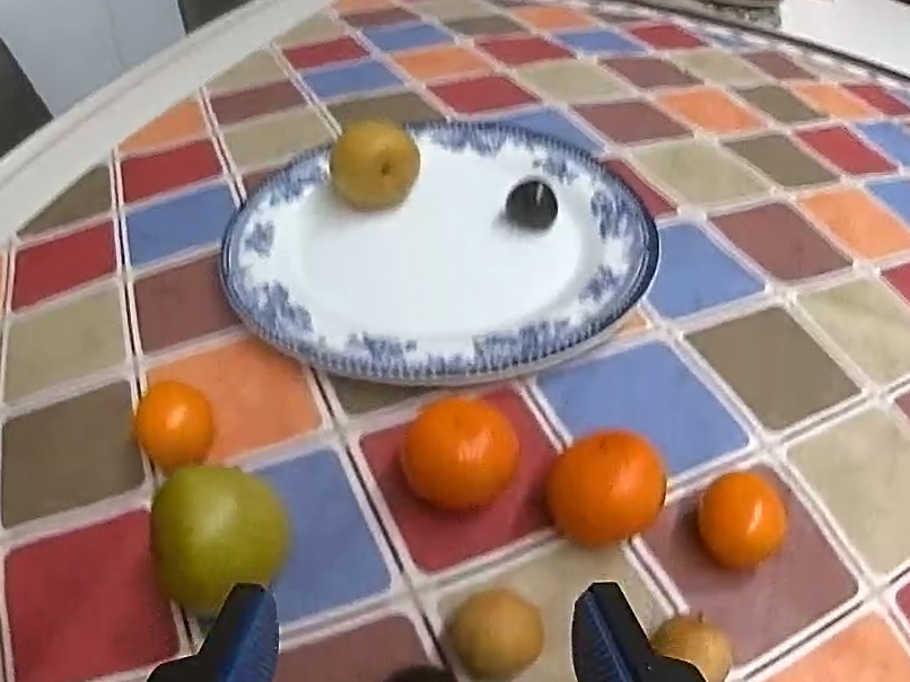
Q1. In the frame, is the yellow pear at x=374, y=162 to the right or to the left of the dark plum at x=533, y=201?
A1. left

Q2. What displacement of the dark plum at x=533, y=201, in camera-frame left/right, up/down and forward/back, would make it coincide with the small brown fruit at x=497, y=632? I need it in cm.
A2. 3.4 cm left, 17.0 cm down, 14.4 cm back

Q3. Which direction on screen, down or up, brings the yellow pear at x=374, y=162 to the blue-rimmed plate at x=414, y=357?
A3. down

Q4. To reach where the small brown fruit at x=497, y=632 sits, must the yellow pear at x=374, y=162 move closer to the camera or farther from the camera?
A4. closer

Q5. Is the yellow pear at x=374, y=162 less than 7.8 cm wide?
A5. yes

